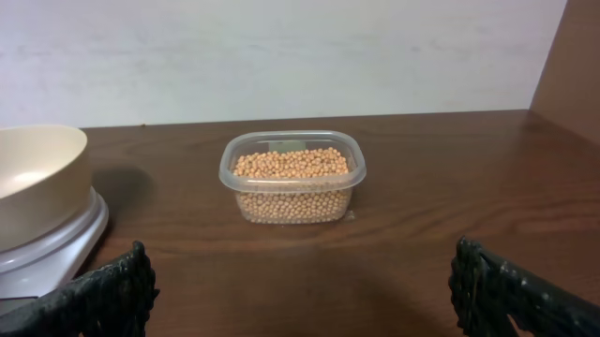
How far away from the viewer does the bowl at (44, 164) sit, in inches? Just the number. 13.9
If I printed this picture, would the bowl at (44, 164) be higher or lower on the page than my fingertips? Higher.
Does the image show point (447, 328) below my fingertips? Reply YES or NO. YES.
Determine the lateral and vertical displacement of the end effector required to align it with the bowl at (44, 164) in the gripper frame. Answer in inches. left by 11.7 and down by 2.8
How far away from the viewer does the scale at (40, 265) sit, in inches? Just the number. 10.9
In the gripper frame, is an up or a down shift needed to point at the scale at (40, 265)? down
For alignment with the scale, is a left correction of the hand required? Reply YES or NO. YES.
